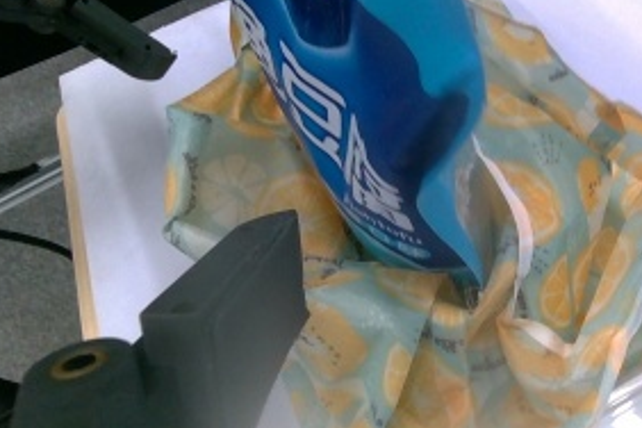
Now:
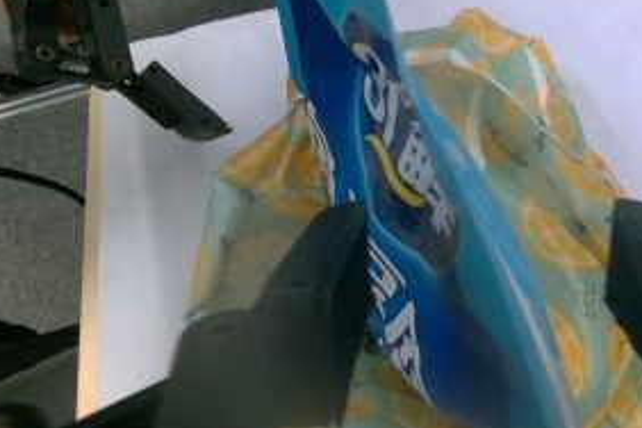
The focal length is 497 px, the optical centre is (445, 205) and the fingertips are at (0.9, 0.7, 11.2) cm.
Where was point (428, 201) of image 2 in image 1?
out of view
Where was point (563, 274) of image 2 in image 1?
[518, 132]
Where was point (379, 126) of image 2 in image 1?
out of view
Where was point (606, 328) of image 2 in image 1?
[572, 171]
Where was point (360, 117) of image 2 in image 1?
out of view
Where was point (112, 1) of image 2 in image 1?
out of view
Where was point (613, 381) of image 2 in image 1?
[591, 221]
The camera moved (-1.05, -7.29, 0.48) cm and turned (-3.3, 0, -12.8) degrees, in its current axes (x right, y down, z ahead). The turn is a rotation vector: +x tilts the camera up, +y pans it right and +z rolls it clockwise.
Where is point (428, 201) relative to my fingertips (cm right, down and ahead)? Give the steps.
Match in image 1: out of view, so can't triangulate
Depth by eye ≈ 11.4 cm
Right of the camera = (x - centre x) · depth / focal length = (428 - 445) · 11.4 / 497 = -0.4 cm
Down from the camera = (y - centre y) · depth / focal length = (201 - 205) · 11.4 / 497 = -0.1 cm
From the fingertips = (right, down, depth) - fingertips = (-0.4, -0.1, 11.4) - (0.9, 0.7, 11.2) = (-1.3, -0.8, 0.2) cm
Between the fingers? yes
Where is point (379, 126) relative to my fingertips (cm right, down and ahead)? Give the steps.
Match in image 1: out of view, so can't triangulate
Depth by eye ≈ 12.8 cm
Right of the camera = (x - centre x) · depth / focal length = (379 - 445) · 12.8 / 497 = -1.7 cm
Down from the camera = (y - centre y) · depth / focal length = (126 - 205) · 12.8 / 497 = -2.0 cm
From the fingertips = (right, down, depth) - fingertips = (-1.7, -2.0, 12.8) - (0.9, 0.7, 11.2) = (-2.6, -2.7, 1.6) cm
Between the fingers? no
